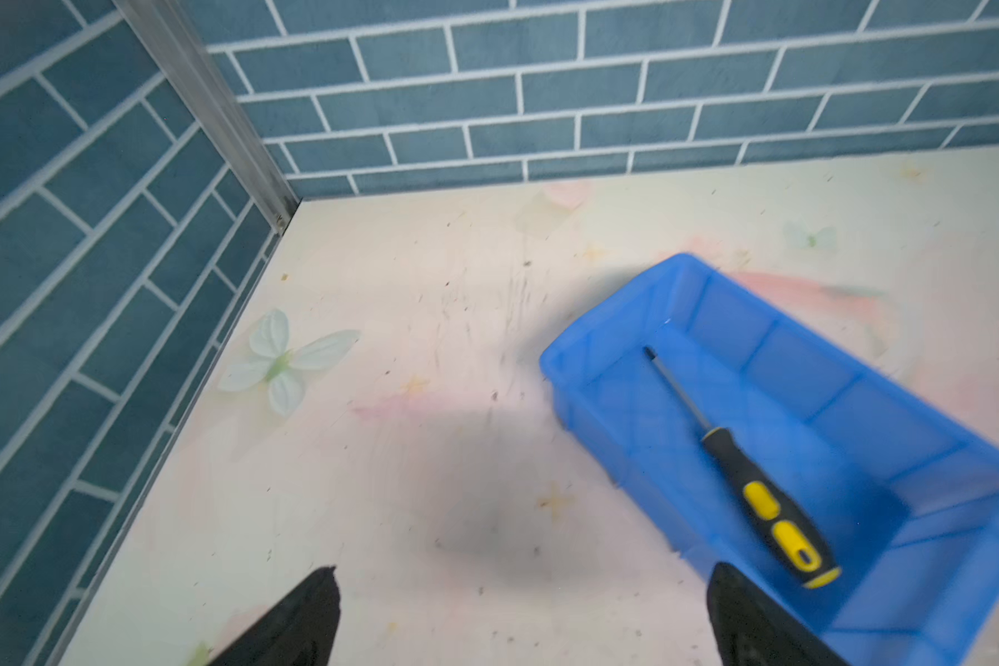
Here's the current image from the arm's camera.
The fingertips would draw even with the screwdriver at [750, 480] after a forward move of 9.8 centimetres.
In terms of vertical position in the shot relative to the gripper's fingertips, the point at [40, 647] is further down.
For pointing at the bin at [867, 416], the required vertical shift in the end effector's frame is down.
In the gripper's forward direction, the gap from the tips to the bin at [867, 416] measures 11.5 centimetres.
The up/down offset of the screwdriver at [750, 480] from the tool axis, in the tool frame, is 7.0 centimetres down.
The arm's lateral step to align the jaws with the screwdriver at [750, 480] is 13.3 centimetres right.
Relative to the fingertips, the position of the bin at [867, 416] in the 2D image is higher.
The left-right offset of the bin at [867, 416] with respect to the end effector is 20.3 centimetres right.
